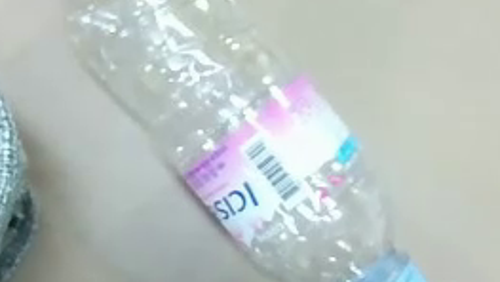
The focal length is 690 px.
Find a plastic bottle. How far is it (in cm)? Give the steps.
Pixel: (248, 130)
Edge pixels: (194, 189), (312, 88)
Size in the image = √((312 - 194)² + (189 - 88)²) = 155 px
True size ≈ 5.3 cm
Depth = focal length · true size / size in the image = 690 · 5.3 / 155 = 23.6 cm
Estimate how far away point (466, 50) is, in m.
0.295
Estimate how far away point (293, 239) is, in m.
0.228
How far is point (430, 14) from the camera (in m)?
0.294
